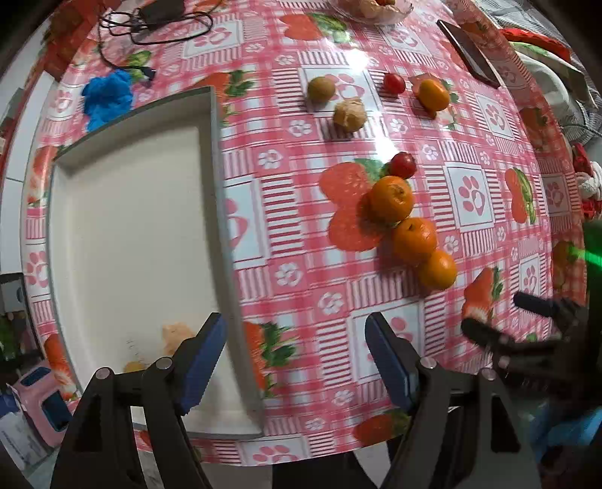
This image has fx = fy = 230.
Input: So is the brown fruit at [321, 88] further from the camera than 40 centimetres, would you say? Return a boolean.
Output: False
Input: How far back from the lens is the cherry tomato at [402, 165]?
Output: About 19.7 centimetres
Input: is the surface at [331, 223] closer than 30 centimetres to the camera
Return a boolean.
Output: True
